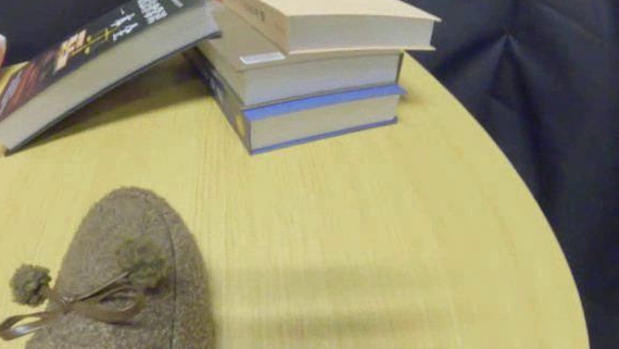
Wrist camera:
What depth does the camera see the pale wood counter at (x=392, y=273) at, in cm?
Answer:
Roughly 22.1 centimetres
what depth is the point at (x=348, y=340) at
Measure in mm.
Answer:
Roughly 178 millimetres
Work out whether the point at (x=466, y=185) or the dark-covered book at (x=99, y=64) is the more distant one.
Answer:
The point at (x=466, y=185)
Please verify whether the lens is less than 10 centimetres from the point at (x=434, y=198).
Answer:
Nope
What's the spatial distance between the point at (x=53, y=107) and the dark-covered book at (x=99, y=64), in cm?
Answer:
Roughly 6.8 centimetres
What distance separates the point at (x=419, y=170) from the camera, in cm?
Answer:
Roughly 31.6 centimetres
